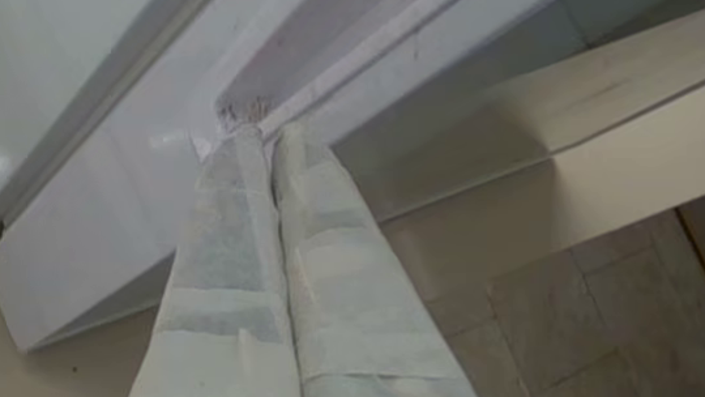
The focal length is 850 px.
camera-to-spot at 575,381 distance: 196.6cm
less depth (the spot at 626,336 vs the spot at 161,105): The spot at 161,105
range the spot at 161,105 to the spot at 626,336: 207.2cm
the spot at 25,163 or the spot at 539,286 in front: The spot at 25,163
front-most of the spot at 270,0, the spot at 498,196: The spot at 270,0
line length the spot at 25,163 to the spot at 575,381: 184.9cm
